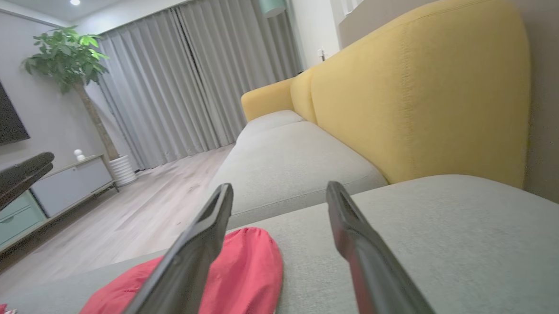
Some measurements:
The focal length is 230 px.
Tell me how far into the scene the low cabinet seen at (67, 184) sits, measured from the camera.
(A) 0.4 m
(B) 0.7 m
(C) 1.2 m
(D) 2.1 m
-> (D) 2.1 m
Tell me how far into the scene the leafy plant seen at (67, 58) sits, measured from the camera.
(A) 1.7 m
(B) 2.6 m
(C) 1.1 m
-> (B) 2.6 m
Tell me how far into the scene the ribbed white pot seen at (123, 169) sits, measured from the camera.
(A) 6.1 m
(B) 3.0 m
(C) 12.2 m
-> (B) 3.0 m
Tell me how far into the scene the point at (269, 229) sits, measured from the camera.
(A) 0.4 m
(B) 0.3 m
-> (A) 0.4 m
